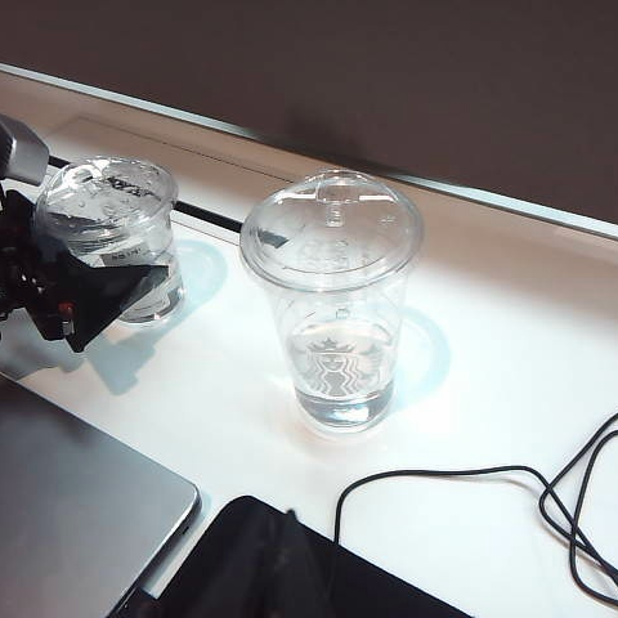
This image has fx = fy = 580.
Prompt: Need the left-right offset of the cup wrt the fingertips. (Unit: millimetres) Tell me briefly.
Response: Roughly 153mm left.

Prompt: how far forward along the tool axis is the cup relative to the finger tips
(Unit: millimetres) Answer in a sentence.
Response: It's 314mm.

